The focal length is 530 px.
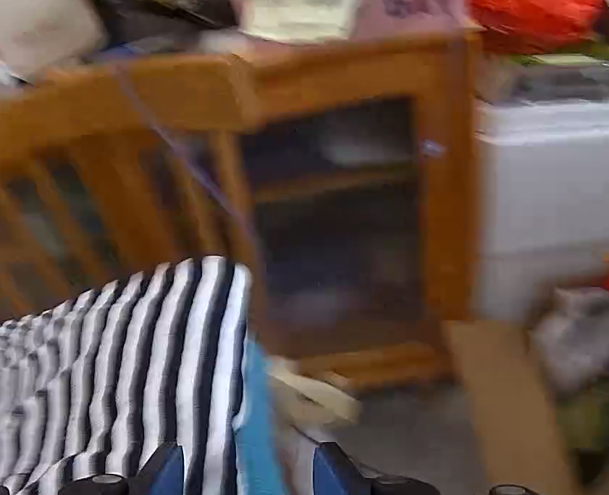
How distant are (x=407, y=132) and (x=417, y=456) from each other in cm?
56.3

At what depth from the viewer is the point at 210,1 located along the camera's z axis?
1.682 feet

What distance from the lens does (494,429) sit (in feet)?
2.321

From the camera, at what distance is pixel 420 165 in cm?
60.4

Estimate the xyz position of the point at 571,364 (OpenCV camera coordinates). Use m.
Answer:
(0.390, 0.153, 0.704)

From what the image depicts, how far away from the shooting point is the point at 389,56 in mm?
476

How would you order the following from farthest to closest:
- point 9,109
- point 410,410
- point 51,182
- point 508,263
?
point 410,410, point 508,263, point 51,182, point 9,109

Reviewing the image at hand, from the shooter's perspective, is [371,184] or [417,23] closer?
[417,23]

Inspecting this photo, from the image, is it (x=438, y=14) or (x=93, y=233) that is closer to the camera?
(x=438, y=14)

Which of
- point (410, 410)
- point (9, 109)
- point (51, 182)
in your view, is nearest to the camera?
point (9, 109)

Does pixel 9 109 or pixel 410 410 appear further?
pixel 410 410

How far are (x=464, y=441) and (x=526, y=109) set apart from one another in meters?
0.582

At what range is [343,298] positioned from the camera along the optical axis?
2.668 ft

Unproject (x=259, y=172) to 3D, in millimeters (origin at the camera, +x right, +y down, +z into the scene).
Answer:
(-52, -89, 638)

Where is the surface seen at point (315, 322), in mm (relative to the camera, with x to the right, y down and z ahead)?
(17, 116, 848)

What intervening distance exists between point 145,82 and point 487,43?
391 mm

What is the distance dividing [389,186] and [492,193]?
12.7 centimetres

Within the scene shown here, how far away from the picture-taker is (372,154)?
62.2 cm

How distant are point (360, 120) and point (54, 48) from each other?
334 mm

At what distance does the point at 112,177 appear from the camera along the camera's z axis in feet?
1.911

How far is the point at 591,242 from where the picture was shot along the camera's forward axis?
67.9 centimetres

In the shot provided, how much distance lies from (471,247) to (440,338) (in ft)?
0.775

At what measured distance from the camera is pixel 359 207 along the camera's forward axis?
27.09 inches
